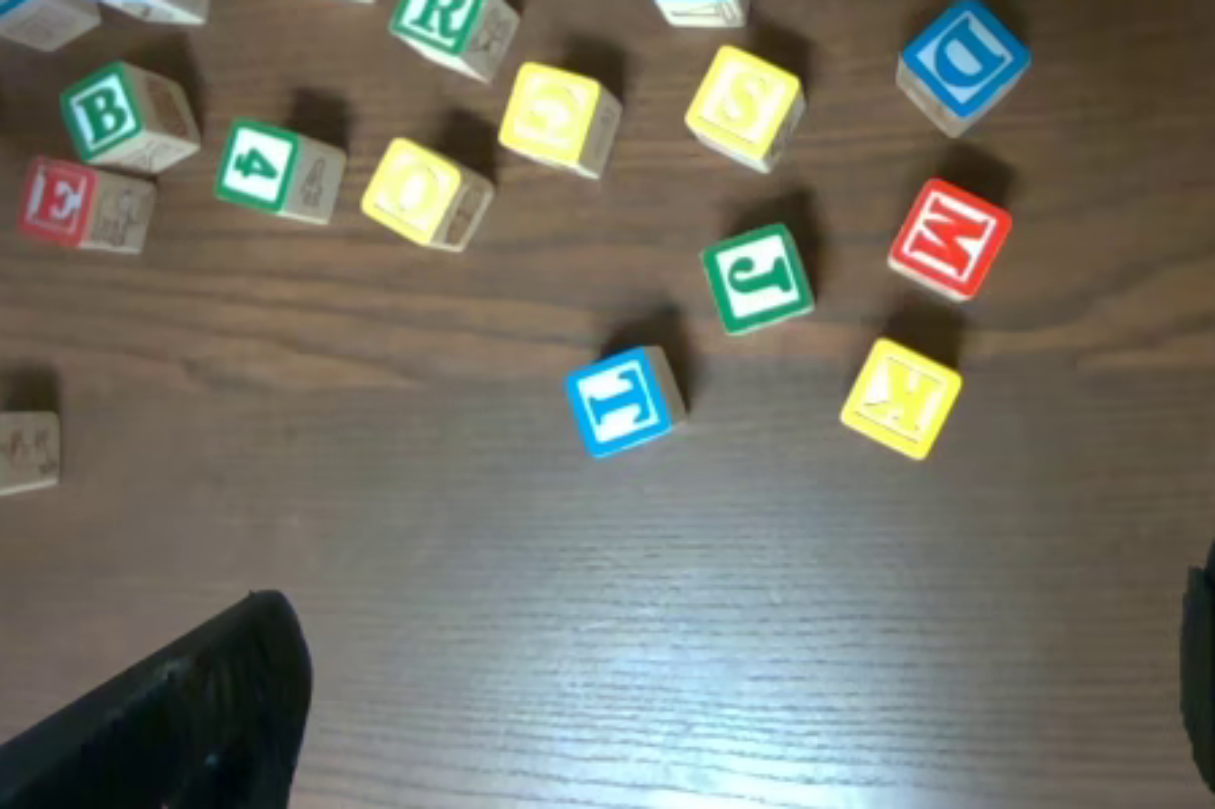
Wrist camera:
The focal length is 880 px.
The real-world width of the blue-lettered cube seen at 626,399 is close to 3 cm.
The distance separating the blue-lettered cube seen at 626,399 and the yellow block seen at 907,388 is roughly 9 cm.
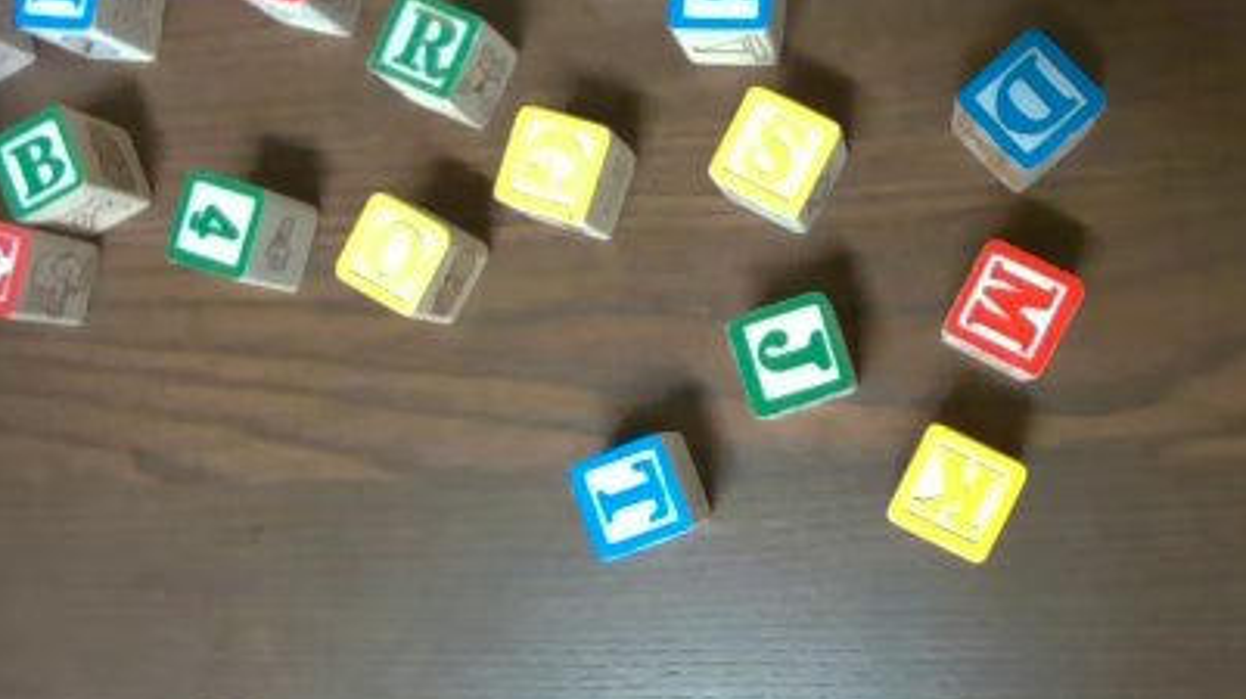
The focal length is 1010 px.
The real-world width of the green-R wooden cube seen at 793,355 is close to 3 cm.
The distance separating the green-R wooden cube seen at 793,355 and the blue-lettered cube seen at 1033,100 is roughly 10 cm.
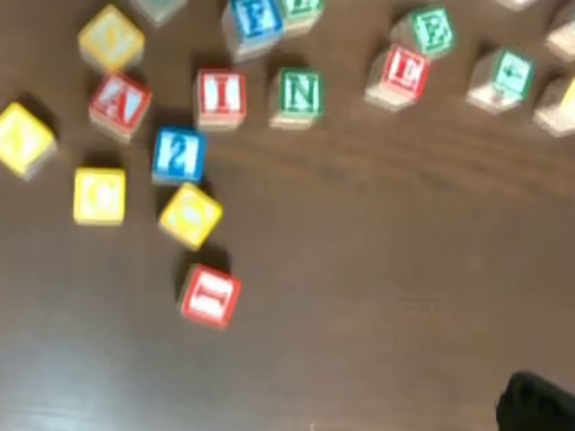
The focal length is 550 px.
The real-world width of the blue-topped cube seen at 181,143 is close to 3 cm.
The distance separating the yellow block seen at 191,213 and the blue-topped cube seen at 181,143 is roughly 4 cm.
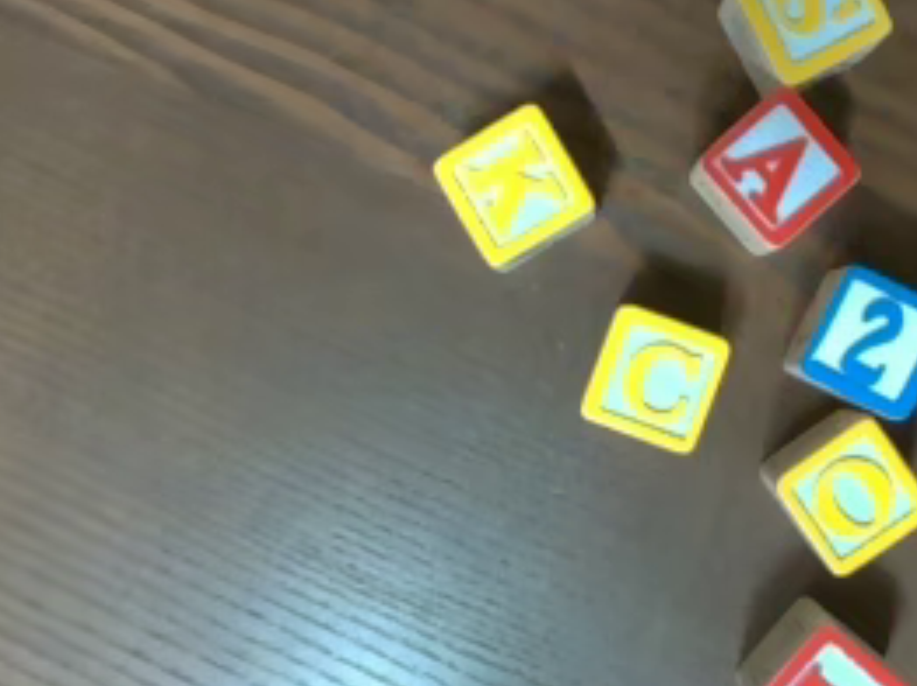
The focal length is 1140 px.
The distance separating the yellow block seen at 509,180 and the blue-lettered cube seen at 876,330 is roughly 10 cm.
